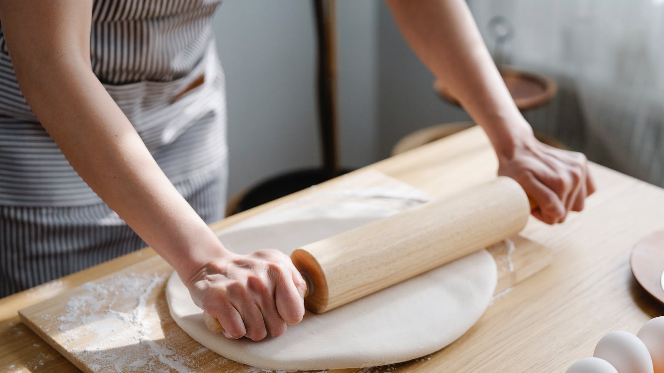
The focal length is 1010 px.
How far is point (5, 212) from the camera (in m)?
1.05
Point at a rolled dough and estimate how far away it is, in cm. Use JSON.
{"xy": [353, 322], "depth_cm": 87.6}
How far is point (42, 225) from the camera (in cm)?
106.3
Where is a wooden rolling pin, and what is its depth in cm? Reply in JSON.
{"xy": [408, 244], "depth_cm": 91.1}
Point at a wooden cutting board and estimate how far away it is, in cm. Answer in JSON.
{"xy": [187, 370], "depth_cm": 83.4}
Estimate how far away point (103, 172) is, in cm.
85.4
